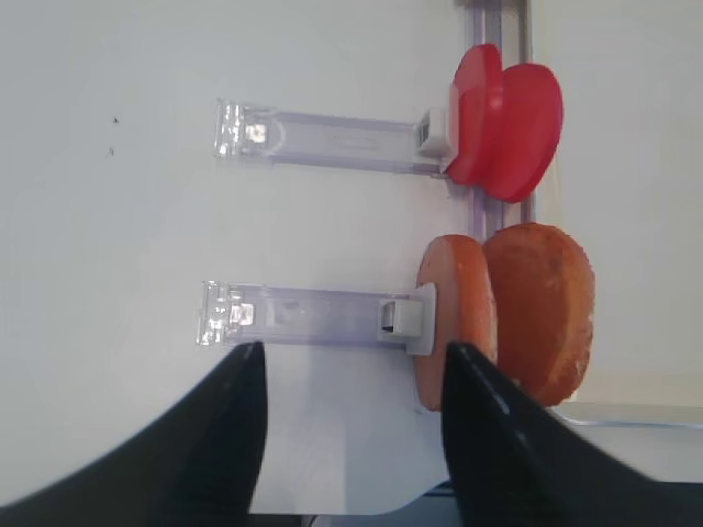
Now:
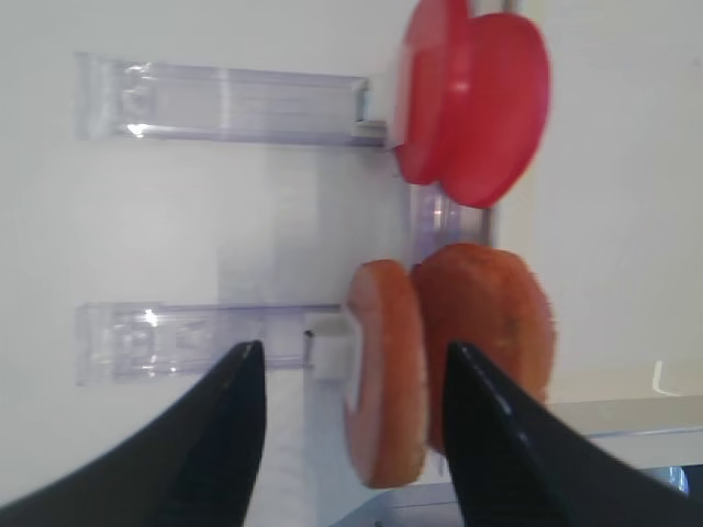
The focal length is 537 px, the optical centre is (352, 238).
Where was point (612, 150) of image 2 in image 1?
[621, 185]
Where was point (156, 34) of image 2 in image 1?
[275, 90]
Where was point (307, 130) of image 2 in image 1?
[380, 159]
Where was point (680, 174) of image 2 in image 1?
[680, 205]
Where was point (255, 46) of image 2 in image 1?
[344, 100]
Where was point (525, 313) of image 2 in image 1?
[565, 255]
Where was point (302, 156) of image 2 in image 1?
[377, 178]
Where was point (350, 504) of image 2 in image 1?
[418, 486]
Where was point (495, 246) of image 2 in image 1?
hidden
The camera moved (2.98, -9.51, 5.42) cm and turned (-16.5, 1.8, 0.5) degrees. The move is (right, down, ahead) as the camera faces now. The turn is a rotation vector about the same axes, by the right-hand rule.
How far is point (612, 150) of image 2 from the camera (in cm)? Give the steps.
In image 1: (621, 185)
Lens distortion: small
With the camera's turn undone = (621, 185) rotated by (16.5, -1.8, -0.5) degrees = (618, 19)
Shift in y = 19 − 150 = -131 px
Pixels from centre = 19 − 238 = -219 px
Depth = (focal length × move down − pixels from centre × move ahead) / shift = (537 × (-9.51) − (-219) × 5.42) / (-131) = (-5106.87 − (-1186.98)) / (-131) = -3919.89 / (-131) = 29.9 cm
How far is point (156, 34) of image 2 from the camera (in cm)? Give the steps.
In image 1: (275, 90)
Lens distortion: small
With the camera's turn undone = (275, 90) rotated by (16.5, -1.8, -0.5) degrees = (244, -97)
Shift in y = -97 − 34 = -131 px
Pixels from centre = -97 − 238 = -335 px
Depth = (focal length × move down − pixels from centre × move ahead) / shift = (537 × (-9.51) − (-335) × 5.42) / (-131) = (-5106.87 − (-1815.7)) / (-131) = -3291.17 / (-131) = 25.1 cm
